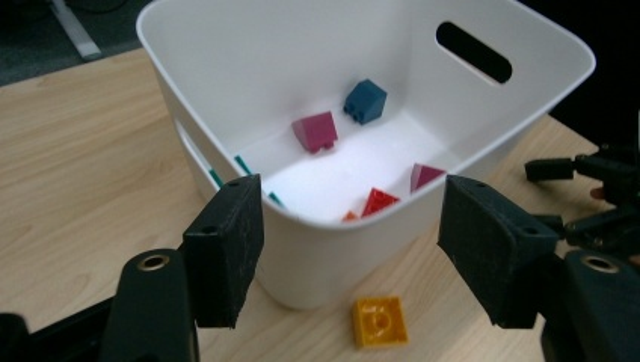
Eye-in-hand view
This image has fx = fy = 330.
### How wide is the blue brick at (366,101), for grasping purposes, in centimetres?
4

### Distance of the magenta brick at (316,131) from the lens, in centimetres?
31

